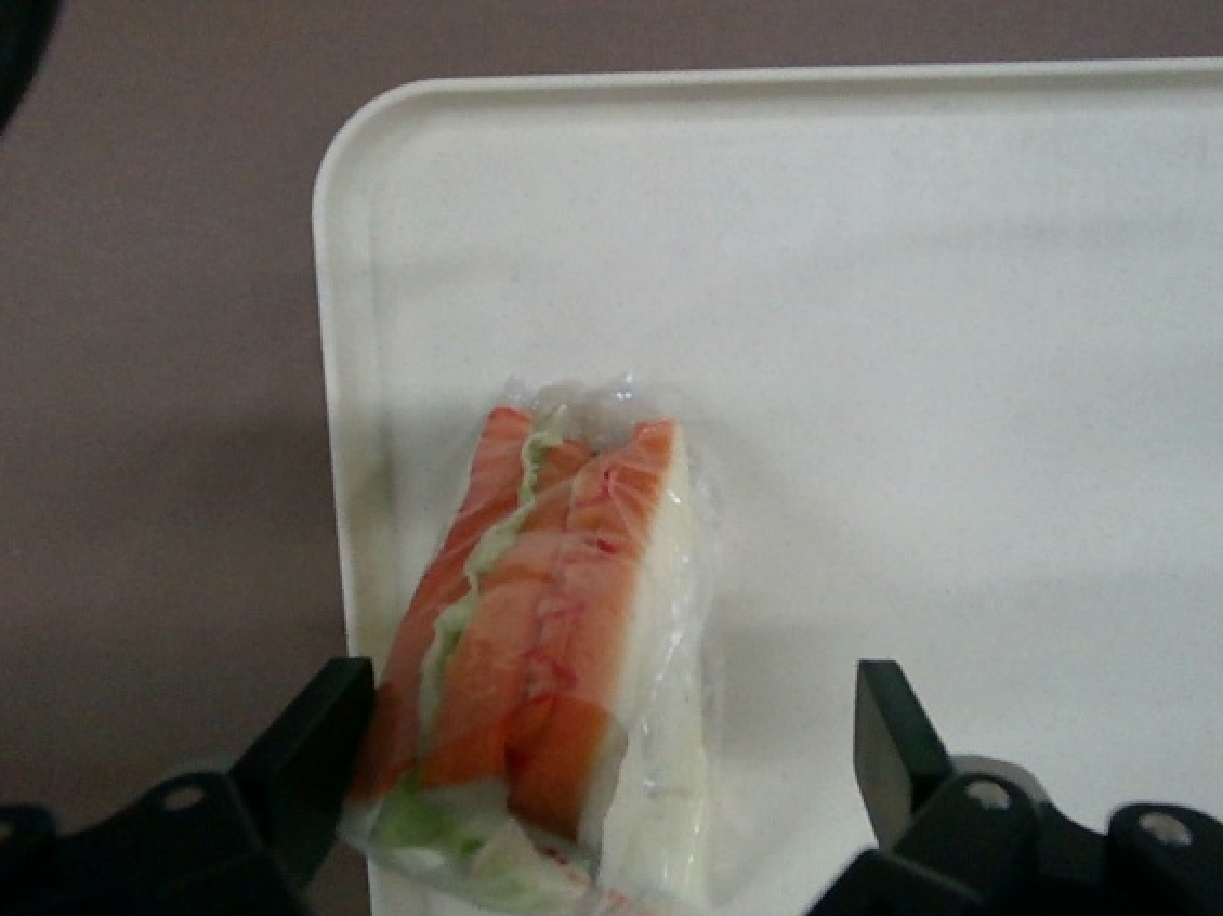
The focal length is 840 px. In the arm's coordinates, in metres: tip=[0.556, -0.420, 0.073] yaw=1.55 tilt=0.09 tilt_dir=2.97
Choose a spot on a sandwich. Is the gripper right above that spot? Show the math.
Sandwich: at (557, 637)
Going straight down, the gripper lands at: (623, 676)
Error right in the picture: about -0.011 m
Error up in the picture: about 0.011 m
Picture right, in the arm's axes = (cos(yaw), sin(yaw)) = (cos(1.55), sin(1.55)) = (0.021, 1.000)
Picture up, in the arm's axes = (-sin(yaw), cos(yaw)) = (-1.000, 0.021)
Move = error right * picture right + error up * picture up = -0.011 * (0.021, 1.000) + 0.011 * (-1.000, 0.021) = (-0.011, -0.011) m
Target = tip + move = (0.556, -0.420) + (-0.011, -0.011) = (0.545, -0.431) m
Length of the move = sqrt((-0.011)^2 + (-0.011)^2) = 0.016 m
Lined up (within 0.02 m)? 0.016 < 0.02, so yes
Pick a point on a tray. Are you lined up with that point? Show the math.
Tray: at (1024, 310)
Going straight down, the gripper lands at: (623, 676)
Error right in the picture: about 0.106 m
Error up in the picture: about 0.072 m
Picture right, in the arm's axes = (cos(yaw), sin(yaw)) = (cos(1.55), sin(1.55)) = (0.021, 1.000)
Picture up, in the arm's axes = (-sin(yaw), cos(yaw)) = (-1.000, 0.021)
Move = error right * picture right + error up * picture up = 0.106 * (0.021, 1.000) + 0.072 * (-1.000, 0.021) = (-0.070, 0.108) m
Target = tip + move = (0.556, -0.420) + (-0.070, 0.108) = (0.486, -0.312) m
Length of the move = sqrt((-0.070)^2 + 0.108^2) = 0.129 m
Lined up (within 0.02 m)? 0.129 >= 0.02, so no
